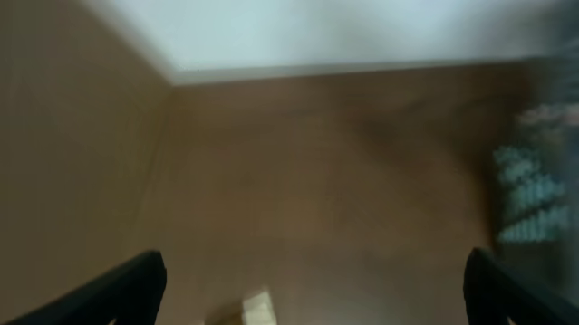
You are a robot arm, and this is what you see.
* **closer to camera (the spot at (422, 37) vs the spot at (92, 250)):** The spot at (422, 37)
